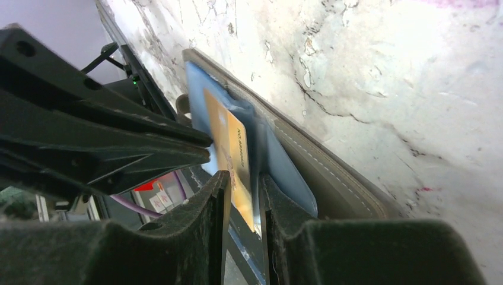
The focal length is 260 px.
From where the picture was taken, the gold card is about 15.2 cm away.
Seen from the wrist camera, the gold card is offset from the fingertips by 0.9 cm to the left.
